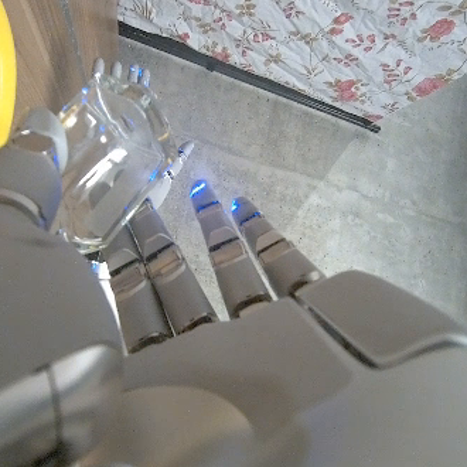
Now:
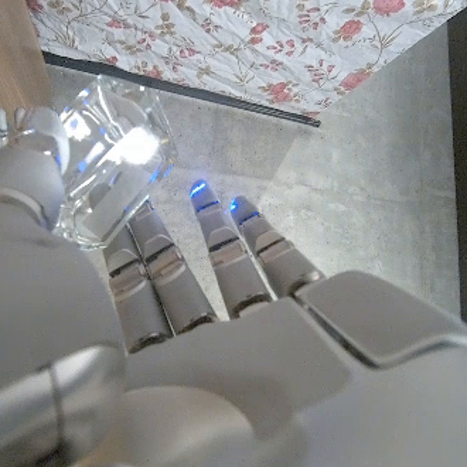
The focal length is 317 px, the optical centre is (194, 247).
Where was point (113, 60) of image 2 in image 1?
[185, 37]
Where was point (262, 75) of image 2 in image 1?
[332, 70]
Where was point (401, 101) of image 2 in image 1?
[466, 118]
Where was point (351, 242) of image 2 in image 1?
[396, 256]
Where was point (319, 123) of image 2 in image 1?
[378, 129]
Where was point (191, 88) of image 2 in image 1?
[255, 75]
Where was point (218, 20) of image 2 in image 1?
[302, 5]
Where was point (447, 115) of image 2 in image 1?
out of view
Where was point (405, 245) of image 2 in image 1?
[452, 268]
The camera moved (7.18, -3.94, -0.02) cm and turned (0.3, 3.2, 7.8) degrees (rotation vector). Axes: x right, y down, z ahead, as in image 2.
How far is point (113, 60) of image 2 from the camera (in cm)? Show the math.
In image 1: (185, 37)
Lens distortion: small, but non-square pixels can throw off triangulation
Depth: about 81.7 cm
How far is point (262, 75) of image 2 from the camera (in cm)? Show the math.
In image 1: (332, 70)
Lens distortion: small, but non-square pixels can throw off triangulation
Depth: about 83.3 cm
